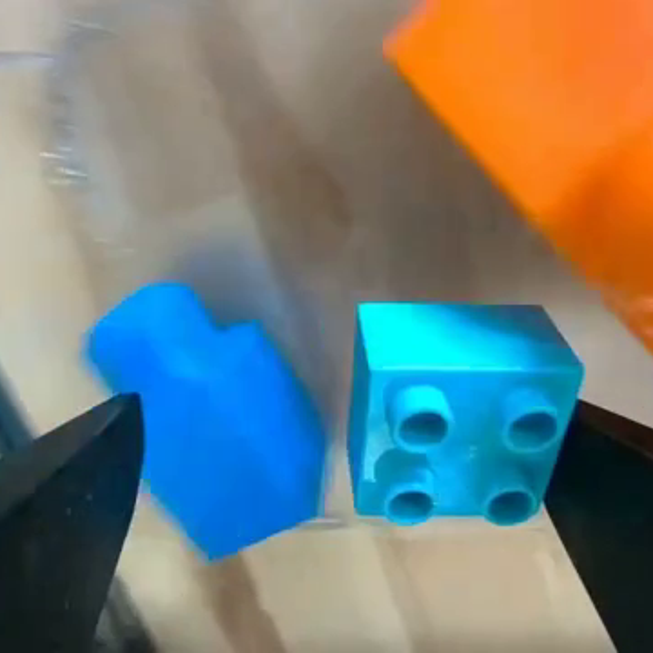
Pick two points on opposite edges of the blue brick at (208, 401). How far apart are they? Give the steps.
True size ≈ 6.1 cm
Endpoints: (155, 285), (271, 535)
Size in the image = √((271 − 155)² + (535 − 285)²) = 276 px
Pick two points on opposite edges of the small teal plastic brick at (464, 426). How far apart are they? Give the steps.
True size ≈ 3.4 cm
Endpoints: (463, 515), (467, 305)
Size in the image = √((467 − 463)² + (515 − 305)²) = 210 px
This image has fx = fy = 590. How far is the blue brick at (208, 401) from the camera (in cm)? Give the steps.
Distance from the camera = focal length × true size / size in the image = 590 × 6.1 / 276 = 13.0 cm
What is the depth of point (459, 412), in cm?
8.6
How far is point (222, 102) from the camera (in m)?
0.127
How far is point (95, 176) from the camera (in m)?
0.142
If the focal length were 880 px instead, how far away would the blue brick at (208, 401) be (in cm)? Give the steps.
Distance from the camera = focal length × true size / size in the image = 880 × 6.1 / 276 = 19.4 cm
